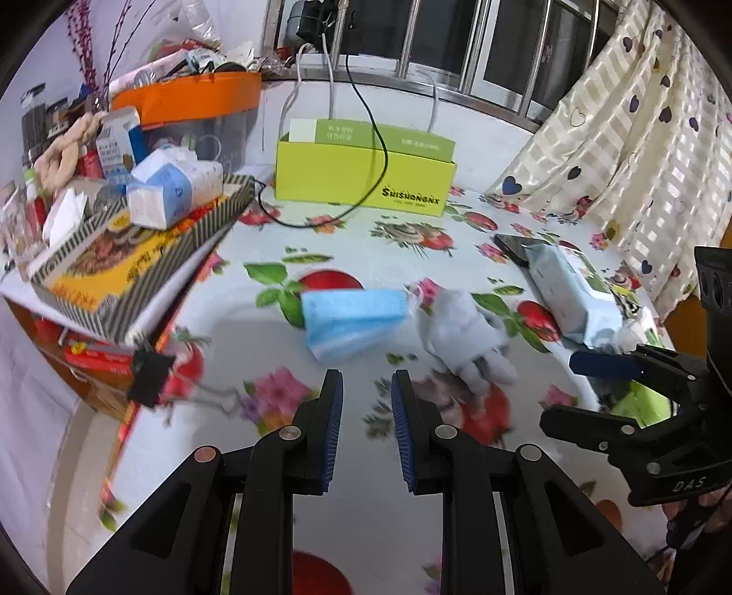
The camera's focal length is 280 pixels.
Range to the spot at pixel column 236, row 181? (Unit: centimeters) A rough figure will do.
39
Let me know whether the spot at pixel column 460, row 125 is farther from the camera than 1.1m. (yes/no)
no
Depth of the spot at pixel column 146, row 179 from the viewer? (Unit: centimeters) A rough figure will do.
26
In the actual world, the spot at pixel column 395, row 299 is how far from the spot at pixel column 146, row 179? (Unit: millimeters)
348
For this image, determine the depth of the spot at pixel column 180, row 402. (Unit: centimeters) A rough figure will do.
16
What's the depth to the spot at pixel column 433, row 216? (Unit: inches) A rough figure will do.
17
